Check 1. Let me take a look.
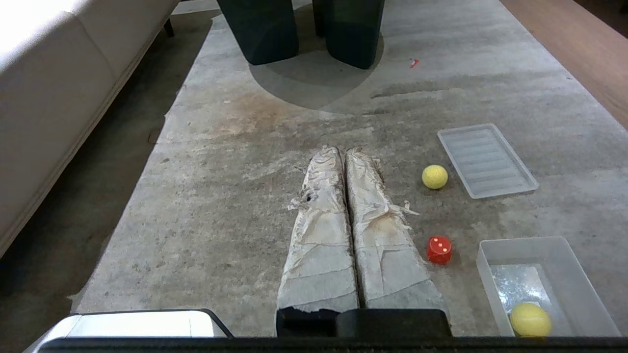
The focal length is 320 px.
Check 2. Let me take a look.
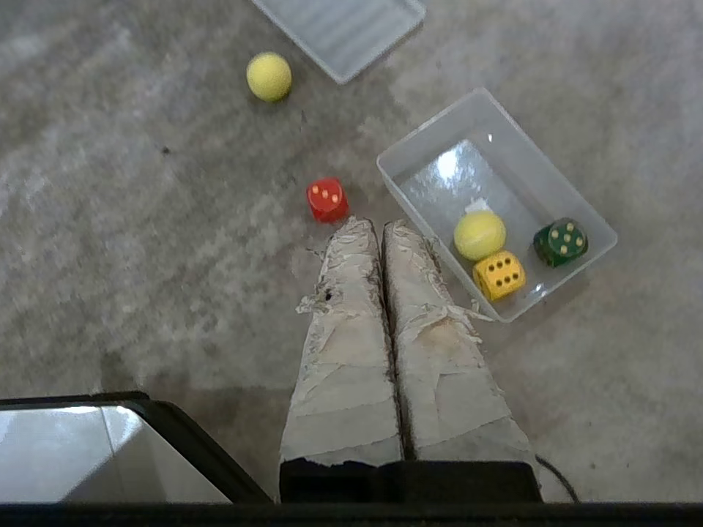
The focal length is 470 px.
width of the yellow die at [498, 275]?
59 mm
